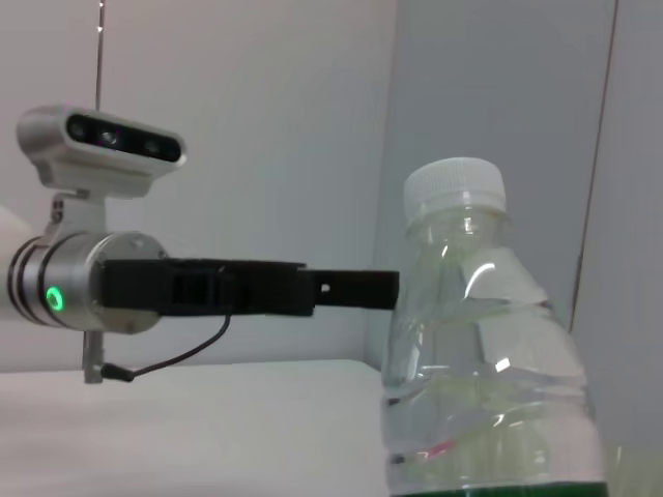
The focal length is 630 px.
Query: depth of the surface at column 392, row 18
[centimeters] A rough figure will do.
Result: About 89 cm from the camera.
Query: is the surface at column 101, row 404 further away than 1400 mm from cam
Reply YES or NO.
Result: NO.
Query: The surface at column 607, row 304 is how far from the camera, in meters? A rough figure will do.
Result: The camera is 0.56 m from the surface at column 607, row 304.
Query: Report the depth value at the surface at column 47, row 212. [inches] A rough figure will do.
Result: Its depth is about 28 in.
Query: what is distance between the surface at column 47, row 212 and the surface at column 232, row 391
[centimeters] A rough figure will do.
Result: 29 cm
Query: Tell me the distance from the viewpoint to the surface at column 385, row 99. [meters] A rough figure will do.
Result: It's 0.91 m away.
